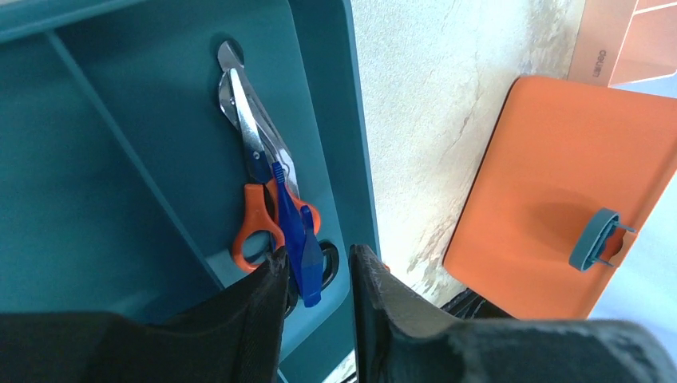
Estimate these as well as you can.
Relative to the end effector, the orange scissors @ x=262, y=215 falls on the left.
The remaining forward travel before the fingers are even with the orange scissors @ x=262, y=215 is 0.4 in.
